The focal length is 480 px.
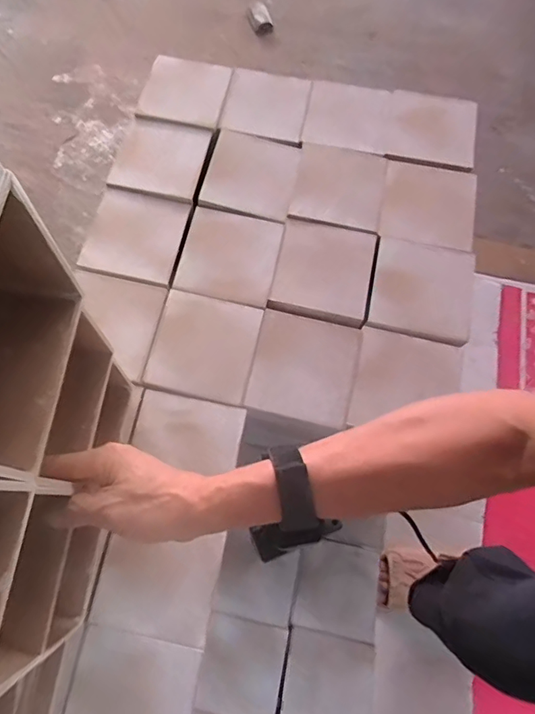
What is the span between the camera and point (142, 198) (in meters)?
0.563

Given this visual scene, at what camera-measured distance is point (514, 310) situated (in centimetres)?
108.3

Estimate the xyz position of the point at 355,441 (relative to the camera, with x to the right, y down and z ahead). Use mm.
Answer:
(60, 58, 342)

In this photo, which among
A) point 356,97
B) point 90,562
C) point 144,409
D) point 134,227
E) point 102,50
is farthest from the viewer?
point 102,50

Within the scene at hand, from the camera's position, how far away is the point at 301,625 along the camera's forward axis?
0.656 meters

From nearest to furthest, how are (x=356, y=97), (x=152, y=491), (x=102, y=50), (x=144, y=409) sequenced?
1. (x=152, y=491)
2. (x=144, y=409)
3. (x=356, y=97)
4. (x=102, y=50)

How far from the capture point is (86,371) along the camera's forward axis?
36.3 centimetres

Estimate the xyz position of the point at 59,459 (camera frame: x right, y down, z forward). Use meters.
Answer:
(-0.148, 0.073, 0.329)

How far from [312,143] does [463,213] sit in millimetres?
201

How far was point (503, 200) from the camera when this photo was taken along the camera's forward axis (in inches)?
52.86

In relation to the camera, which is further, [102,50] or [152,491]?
[102,50]

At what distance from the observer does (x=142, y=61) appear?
1354 mm

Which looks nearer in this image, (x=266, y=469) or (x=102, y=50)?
(x=266, y=469)

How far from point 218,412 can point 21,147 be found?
1143 mm

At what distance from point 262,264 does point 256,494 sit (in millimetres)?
298

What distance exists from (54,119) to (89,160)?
19.0 cm

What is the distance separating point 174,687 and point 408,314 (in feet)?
1.417

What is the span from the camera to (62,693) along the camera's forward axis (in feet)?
1.356

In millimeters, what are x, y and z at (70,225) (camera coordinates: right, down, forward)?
(-503, -335, 1162)

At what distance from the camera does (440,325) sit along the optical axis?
547mm

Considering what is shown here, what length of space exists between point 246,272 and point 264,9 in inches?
52.59

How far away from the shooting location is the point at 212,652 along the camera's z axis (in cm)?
63.1

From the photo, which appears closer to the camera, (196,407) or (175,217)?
(196,407)
